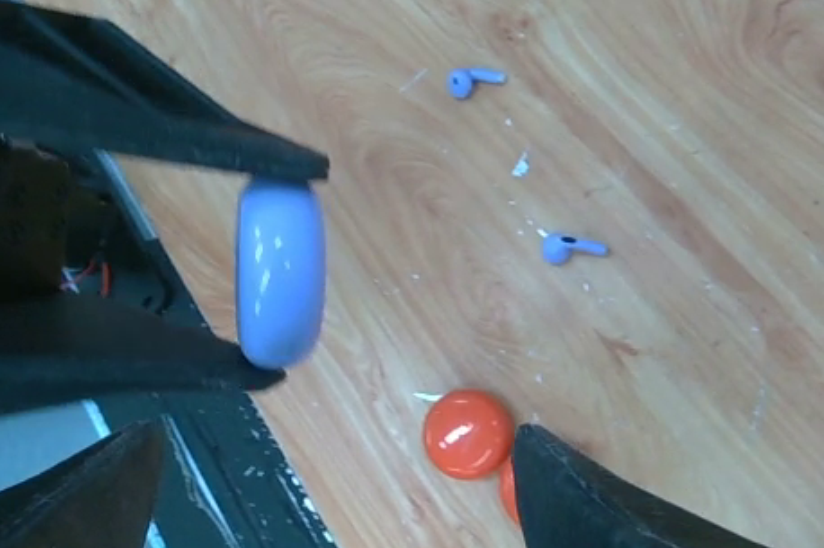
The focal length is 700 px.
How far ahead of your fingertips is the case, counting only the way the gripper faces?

Around 1.2 inches to go.

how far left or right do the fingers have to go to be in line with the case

0.5 inches to the left to line up with the case.

